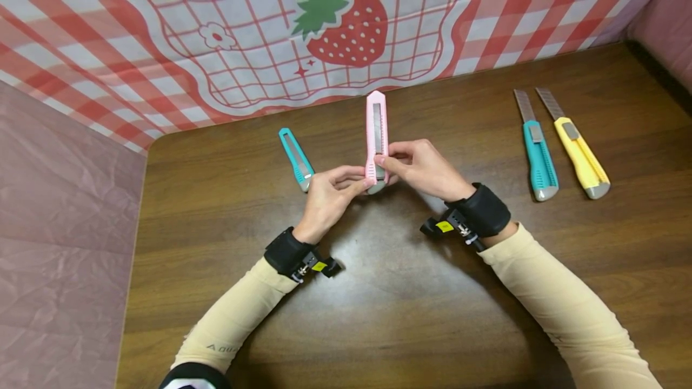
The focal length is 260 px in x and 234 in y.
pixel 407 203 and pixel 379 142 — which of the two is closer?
pixel 379 142

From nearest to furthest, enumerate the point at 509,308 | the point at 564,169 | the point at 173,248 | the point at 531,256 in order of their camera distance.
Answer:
the point at 531,256 < the point at 509,308 < the point at 564,169 < the point at 173,248

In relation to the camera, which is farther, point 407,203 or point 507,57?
point 507,57

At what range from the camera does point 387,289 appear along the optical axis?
400mm

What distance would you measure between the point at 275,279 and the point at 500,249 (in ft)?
0.940

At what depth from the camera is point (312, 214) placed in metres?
0.356

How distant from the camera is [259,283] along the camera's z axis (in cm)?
35.0

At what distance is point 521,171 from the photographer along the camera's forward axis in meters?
0.436

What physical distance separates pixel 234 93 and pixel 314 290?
1.371 feet

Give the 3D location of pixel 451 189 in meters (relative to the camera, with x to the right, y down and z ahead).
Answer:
(0.133, -0.005, 0.313)

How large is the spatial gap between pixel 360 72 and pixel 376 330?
1.572ft

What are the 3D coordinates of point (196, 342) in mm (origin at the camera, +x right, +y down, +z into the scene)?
(-182, 208, 332)

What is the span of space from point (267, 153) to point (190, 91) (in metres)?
0.177

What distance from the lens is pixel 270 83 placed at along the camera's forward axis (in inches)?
18.66

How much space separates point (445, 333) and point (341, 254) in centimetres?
19.2

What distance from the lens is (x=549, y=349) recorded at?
35.0 cm

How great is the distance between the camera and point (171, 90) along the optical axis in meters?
0.462

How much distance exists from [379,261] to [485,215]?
0.185m

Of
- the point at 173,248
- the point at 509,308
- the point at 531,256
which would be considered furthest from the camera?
the point at 173,248

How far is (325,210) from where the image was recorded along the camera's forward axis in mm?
356

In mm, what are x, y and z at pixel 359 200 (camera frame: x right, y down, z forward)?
(34, 14, 457)

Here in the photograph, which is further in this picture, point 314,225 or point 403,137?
point 403,137

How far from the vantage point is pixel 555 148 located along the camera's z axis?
0.440 metres
